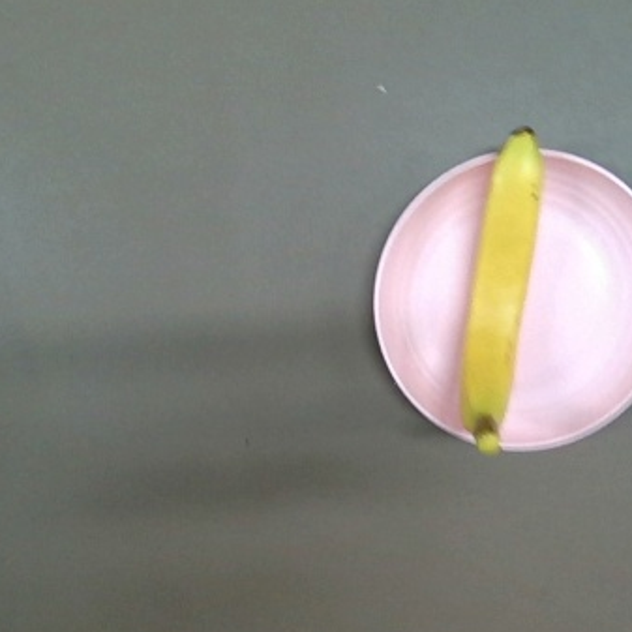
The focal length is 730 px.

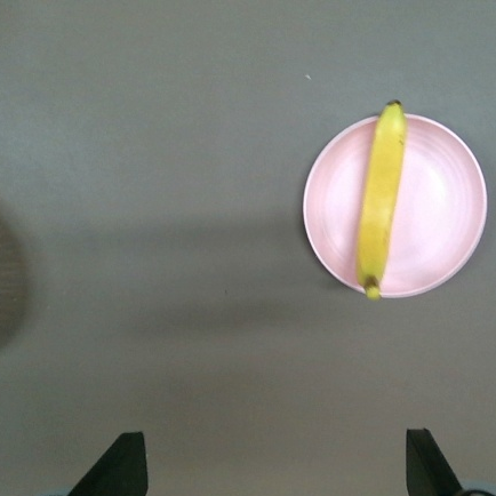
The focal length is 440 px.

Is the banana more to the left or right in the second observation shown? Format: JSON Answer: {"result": "right"}
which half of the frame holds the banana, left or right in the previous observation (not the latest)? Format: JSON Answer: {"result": "right"}
